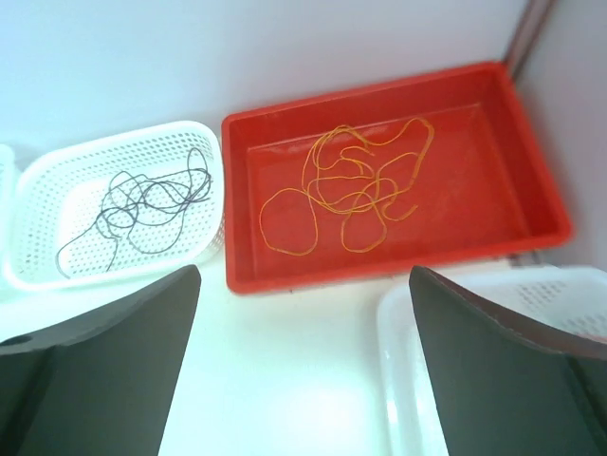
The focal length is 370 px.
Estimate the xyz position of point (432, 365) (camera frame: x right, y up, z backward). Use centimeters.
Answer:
(4.3, -4.4, -12.3)

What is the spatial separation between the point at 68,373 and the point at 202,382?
50.2 cm

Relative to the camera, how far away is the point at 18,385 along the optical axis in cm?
5.8

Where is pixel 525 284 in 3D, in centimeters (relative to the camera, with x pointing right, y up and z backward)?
(25.1, -5.8, -41.6)

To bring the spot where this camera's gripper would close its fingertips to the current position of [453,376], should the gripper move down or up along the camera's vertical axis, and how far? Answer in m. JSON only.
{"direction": "down", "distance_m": 0.024}

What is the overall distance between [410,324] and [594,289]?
0.674 feet

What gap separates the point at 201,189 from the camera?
637mm

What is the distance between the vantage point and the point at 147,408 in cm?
10.3

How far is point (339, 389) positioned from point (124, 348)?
17.63 inches

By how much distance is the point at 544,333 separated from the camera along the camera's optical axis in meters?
0.081

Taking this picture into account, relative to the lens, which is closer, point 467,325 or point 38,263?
point 467,325

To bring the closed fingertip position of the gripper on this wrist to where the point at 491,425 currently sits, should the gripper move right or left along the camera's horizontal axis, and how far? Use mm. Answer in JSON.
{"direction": "right", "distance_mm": 44}

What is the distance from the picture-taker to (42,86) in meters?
0.533

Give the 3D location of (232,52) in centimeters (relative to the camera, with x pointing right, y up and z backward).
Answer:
(-9.9, 24.8, -50.8)

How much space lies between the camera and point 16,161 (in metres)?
0.626

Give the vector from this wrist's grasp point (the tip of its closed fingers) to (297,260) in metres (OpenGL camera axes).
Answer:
(-0.010, -0.025, -0.412)

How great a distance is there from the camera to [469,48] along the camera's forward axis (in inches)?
20.87

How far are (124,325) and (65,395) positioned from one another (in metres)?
0.023

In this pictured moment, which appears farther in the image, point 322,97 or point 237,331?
point 322,97

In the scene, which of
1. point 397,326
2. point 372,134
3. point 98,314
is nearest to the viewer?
point 98,314

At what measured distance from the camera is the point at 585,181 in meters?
0.435

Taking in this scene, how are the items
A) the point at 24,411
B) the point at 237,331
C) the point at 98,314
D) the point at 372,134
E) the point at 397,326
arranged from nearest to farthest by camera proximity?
the point at 24,411, the point at 98,314, the point at 397,326, the point at 237,331, the point at 372,134

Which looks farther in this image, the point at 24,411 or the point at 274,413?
the point at 274,413

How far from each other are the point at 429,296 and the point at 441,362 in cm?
2.2

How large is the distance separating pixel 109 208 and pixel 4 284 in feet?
0.692

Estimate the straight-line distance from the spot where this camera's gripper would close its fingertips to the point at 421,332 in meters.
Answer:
0.050

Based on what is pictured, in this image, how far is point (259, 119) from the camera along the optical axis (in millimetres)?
591
